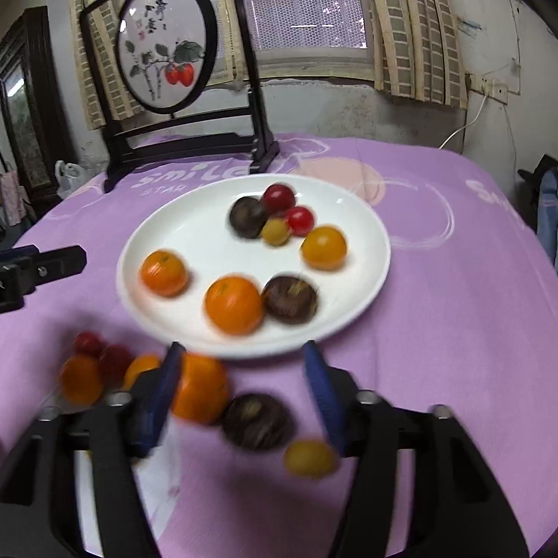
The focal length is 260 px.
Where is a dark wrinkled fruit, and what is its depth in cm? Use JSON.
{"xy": [290, 299], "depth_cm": 18.6}
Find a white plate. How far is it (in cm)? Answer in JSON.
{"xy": [192, 227], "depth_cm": 30.8}
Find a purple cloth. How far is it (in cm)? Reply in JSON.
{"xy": [469, 326], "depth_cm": 15.6}
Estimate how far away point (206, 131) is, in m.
1.038
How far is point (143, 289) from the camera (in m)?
0.230
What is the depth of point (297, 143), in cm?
47.2
